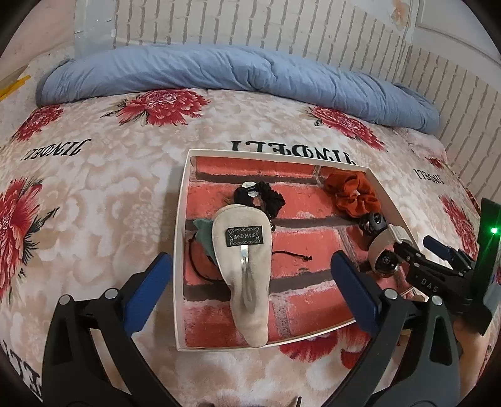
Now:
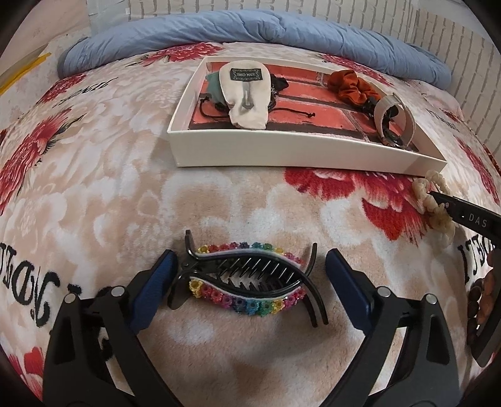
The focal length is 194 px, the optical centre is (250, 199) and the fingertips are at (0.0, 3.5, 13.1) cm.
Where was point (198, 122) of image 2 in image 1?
[192, 283]
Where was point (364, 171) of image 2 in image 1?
[349, 325]
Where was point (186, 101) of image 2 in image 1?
[178, 262]
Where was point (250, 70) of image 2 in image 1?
[249, 229]
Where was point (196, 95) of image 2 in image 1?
[182, 231]
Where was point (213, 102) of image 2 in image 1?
[203, 248]
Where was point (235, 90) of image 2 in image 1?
[232, 263]
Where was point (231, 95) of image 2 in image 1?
[228, 271]
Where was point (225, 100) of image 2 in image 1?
[221, 274]
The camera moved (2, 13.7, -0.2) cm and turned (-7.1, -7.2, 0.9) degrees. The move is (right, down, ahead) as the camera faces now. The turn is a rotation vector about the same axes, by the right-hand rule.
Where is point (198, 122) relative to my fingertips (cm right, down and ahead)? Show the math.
Same point in image 1: (192, 283)
Lens distortion: too large to triangulate
Estimated depth ≈ 18.2 cm
Right of the camera ≈ -5.2 cm
Down from the camera ≈ -7.9 cm
From the fingertips = (right, down, depth) − fingertips = (-5.2, -7.9, 18.2) − (0.0, 3.5, 13.1) = (-5.2, -11.4, 5.1) cm
Would closing now pinch that exact spot? no
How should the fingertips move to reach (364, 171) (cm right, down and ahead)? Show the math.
Same point in image 1: (349, 325)
Lens distortion: too large to triangulate
Estimated depth ≈ 16.6 cm
Right of the camera ≈ 11.3 cm
Down from the camera ≈ -2.8 cm
From the fingertips = (right, down, depth) − fingertips = (11.3, -2.8, 16.6) − (0.0, 3.5, 13.1) = (11.3, -6.3, 3.5) cm
Would closing now pinch that exact spot? no
